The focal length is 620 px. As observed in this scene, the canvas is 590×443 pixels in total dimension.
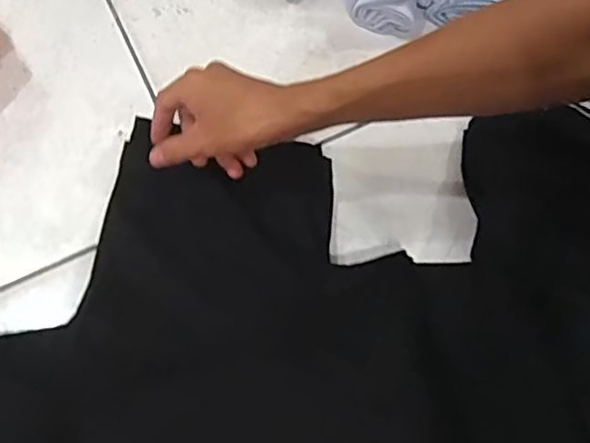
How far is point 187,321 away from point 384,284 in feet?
0.53

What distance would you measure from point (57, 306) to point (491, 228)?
1.191 ft

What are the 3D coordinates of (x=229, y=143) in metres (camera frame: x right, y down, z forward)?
(-0.049, -0.061, 0.462)

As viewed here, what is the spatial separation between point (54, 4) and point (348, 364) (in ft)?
1.48

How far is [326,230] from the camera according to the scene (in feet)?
1.77

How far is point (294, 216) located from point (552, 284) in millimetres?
216

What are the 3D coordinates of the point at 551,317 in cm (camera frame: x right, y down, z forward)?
(20.0, 7.1, 50.5)

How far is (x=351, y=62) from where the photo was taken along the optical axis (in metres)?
0.59

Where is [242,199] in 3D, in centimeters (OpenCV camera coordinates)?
(-4.6, -2.2, 53.7)

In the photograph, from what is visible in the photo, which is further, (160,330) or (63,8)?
(63,8)

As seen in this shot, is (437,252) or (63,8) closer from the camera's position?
(437,252)

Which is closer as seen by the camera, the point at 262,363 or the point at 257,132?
the point at 257,132

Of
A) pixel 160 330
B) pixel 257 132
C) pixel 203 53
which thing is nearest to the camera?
pixel 257 132

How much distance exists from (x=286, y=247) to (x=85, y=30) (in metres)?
0.30

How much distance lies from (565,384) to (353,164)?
238 millimetres

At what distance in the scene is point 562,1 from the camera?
367mm

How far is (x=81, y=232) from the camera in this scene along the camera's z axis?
0.53 metres

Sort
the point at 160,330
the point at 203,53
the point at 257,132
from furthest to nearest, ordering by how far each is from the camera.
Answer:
the point at 203,53, the point at 160,330, the point at 257,132

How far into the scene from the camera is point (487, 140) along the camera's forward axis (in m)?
0.56

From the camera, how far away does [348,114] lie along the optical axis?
0.44 metres

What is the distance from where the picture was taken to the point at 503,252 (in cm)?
52.9

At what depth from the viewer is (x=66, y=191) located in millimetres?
540

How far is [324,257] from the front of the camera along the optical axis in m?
0.53
